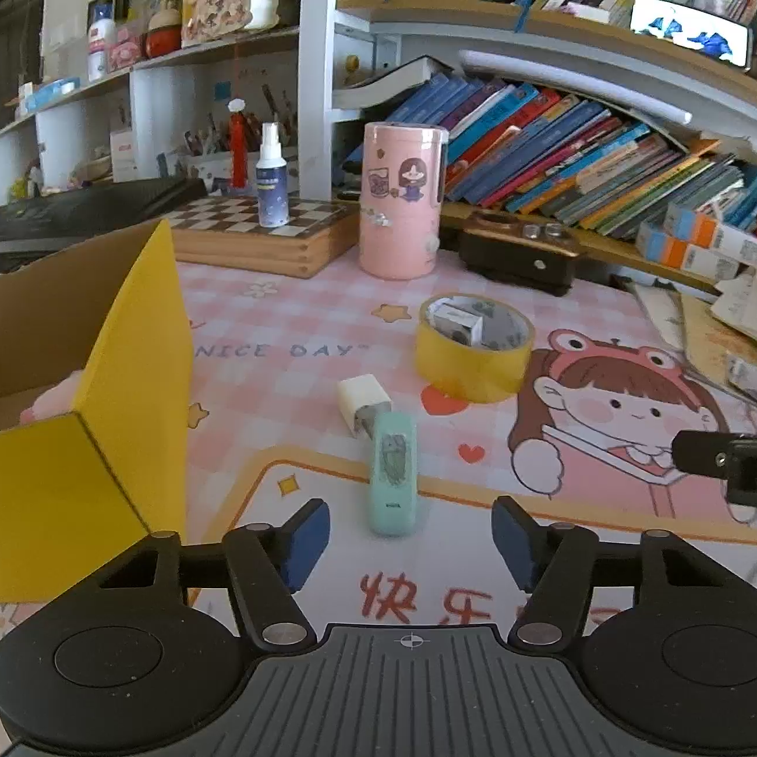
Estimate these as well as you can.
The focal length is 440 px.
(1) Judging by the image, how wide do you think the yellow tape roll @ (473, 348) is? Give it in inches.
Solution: 3.3
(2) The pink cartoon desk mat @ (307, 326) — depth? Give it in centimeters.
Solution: 36.9
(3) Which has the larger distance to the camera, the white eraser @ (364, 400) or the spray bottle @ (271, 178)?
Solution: spray bottle
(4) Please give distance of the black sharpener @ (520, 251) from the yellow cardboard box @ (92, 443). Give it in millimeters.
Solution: 432
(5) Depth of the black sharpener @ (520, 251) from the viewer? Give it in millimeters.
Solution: 441
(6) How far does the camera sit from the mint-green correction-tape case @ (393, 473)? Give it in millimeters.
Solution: 227
